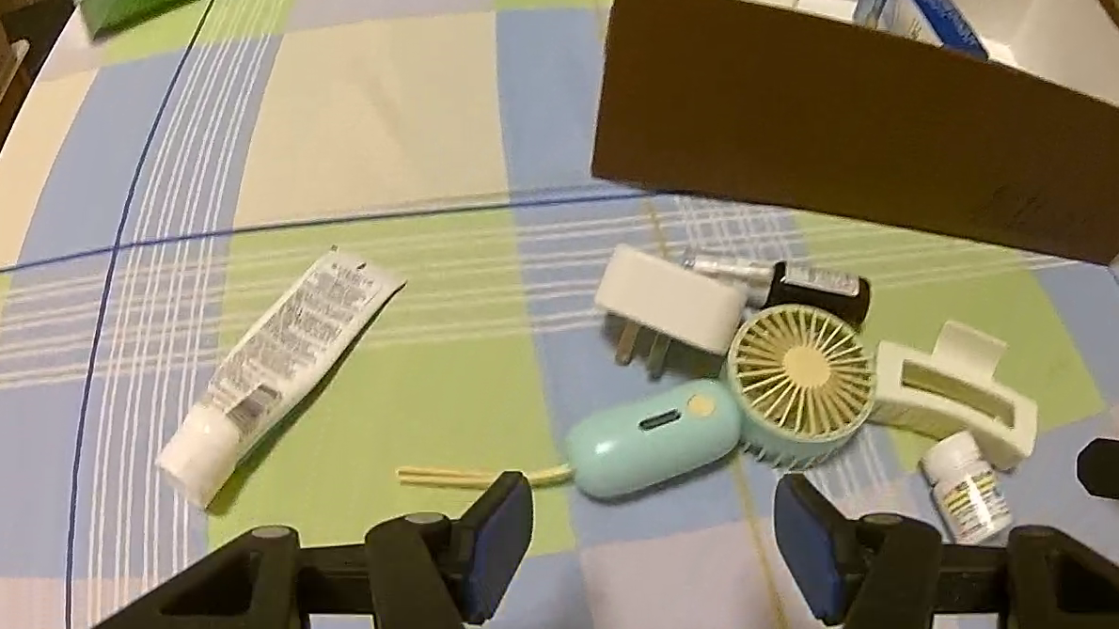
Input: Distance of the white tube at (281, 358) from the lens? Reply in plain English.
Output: The white tube at (281, 358) sits about 26.5cm away.
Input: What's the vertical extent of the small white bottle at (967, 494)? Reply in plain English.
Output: I'd say 2.6cm.
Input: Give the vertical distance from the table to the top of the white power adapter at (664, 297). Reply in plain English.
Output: Its top is 4.7cm up.
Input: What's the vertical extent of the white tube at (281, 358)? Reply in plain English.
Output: It stands 2.7cm high.
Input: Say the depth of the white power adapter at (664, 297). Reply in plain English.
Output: Depth: 27.3cm.
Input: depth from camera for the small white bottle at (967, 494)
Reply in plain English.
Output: The small white bottle at (967, 494) sits about 26.8cm away.
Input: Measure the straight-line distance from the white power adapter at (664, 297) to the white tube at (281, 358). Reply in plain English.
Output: Looks like 16.2cm.
